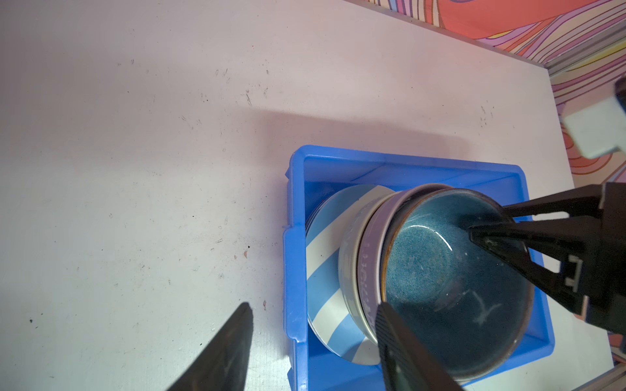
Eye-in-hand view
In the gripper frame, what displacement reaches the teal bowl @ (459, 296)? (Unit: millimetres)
Using the gripper's own axes, the move from the fingertips to the teal bowl @ (459, 296) is 151 millimetres to the right, 103 millimetres down and 93 millimetres forward.
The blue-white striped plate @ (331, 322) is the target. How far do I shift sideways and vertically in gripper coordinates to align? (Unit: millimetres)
Go 20 millimetres to the right and 145 millimetres down.
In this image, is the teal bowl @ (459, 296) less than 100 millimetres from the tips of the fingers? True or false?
False.
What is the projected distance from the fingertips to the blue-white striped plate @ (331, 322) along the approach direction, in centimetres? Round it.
About 10 centimetres.
